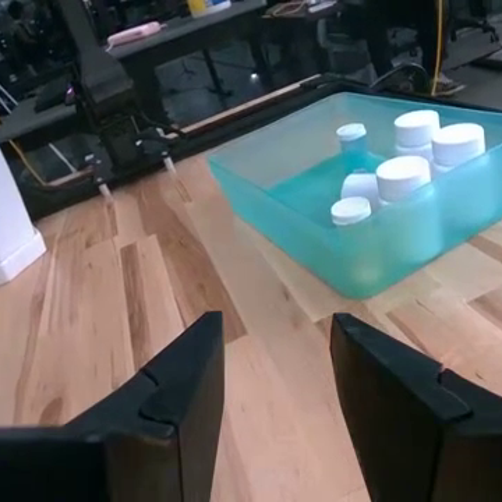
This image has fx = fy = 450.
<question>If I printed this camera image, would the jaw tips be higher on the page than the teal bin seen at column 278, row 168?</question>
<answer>no</answer>
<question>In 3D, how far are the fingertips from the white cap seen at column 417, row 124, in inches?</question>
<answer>around 12.5 inches</answer>
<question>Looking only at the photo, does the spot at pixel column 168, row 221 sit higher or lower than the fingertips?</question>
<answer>higher</answer>
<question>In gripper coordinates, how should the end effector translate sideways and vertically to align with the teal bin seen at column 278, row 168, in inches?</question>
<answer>right: 1.2 inches, down: 1.5 inches</answer>
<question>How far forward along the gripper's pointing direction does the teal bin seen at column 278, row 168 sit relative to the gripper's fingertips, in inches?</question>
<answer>around 17.3 inches</answer>
